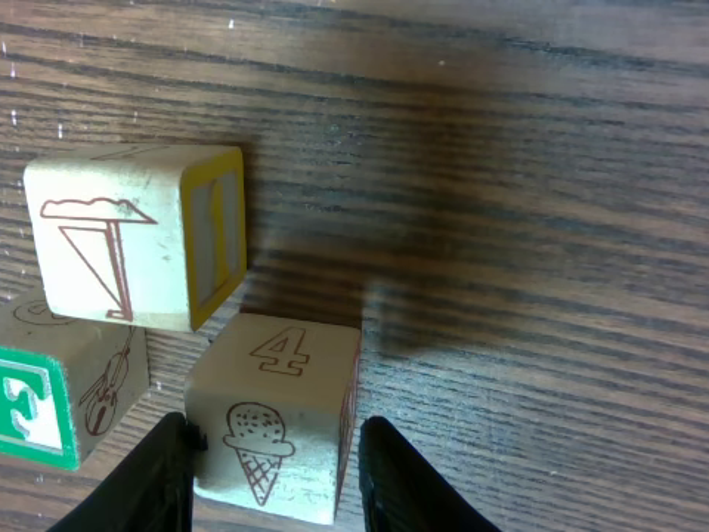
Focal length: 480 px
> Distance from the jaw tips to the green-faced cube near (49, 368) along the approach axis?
0.007 m
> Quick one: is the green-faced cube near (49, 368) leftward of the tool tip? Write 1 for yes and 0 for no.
1
